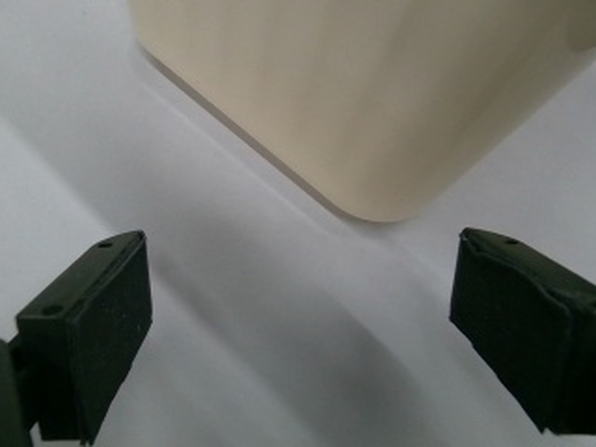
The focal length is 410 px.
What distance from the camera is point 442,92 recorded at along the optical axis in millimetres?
87

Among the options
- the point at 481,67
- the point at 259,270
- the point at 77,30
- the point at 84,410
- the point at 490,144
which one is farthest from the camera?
the point at 77,30

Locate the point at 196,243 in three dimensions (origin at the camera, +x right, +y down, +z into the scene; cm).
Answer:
(-3.2, 0.6, 12.4)

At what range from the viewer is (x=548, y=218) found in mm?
174

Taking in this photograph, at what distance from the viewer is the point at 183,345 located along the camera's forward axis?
109 millimetres

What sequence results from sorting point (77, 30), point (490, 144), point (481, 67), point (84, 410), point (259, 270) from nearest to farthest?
1. point (84, 410)
2. point (481, 67)
3. point (490, 144)
4. point (259, 270)
5. point (77, 30)

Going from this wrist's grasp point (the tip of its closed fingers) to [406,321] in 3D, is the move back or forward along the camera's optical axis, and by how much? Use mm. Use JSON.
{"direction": "forward", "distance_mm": 19}

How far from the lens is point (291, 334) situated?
4.68 inches

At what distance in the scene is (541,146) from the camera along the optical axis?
0.197 m

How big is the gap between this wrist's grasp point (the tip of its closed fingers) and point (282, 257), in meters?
0.019

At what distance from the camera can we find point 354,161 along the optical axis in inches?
4.54

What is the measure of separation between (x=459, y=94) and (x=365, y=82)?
0.067ft

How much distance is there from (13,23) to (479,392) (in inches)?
8.21

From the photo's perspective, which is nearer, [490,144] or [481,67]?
[481,67]

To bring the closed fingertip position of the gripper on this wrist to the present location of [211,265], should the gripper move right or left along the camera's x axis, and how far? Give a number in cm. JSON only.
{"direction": "left", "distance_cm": 2.7}

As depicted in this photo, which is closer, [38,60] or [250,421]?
[250,421]

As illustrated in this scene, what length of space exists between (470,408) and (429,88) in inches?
3.71

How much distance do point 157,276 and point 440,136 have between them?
0.276 feet

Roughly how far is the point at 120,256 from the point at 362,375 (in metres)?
0.079

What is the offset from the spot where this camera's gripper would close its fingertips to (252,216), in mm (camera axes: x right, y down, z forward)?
(-16, -9, 21)

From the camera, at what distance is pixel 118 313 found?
70mm

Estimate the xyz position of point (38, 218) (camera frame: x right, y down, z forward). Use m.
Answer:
(-0.076, -0.001, 0.113)

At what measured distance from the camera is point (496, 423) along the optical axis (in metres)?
0.124

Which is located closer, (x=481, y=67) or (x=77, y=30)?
(x=481, y=67)

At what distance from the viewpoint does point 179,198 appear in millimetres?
130

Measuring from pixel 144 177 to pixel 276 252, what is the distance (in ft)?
0.163

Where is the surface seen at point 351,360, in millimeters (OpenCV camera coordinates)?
(15, 40, 120)
